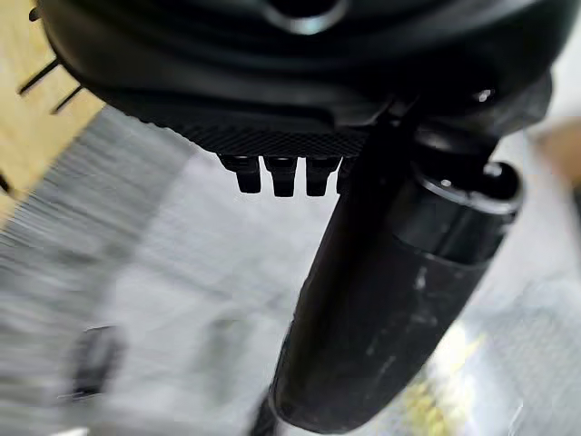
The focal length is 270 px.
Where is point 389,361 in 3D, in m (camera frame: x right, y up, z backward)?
(0.020, -0.031, -0.066)

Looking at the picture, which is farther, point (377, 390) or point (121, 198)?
point (121, 198)

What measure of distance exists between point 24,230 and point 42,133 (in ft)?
0.70

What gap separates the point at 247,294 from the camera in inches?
27.40

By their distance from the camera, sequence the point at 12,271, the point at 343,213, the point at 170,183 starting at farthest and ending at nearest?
the point at 170,183
the point at 12,271
the point at 343,213

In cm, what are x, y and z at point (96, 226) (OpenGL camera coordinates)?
(-43.6, 0.9, -57.5)

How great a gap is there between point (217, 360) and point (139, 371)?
0.15 metres

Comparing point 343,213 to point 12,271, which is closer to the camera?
point 343,213

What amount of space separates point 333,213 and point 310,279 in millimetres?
19

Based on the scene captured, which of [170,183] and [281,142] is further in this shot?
[170,183]

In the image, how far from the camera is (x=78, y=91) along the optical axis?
45.4 centimetres

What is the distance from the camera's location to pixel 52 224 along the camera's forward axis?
1.760 feet

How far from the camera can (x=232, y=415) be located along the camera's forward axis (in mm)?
605

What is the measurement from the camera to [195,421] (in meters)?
0.57

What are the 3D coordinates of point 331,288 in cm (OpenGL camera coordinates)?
(0.6, -1.3, -6.3)

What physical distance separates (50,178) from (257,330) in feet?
1.80

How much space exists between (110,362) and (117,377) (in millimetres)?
31

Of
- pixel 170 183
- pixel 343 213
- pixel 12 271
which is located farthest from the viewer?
pixel 170 183

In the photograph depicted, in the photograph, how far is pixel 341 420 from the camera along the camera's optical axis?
0.08 meters

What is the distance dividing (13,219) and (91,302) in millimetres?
208

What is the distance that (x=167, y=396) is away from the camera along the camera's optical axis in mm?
558

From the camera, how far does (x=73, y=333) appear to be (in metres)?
0.51

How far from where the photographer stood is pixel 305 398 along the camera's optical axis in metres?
0.08
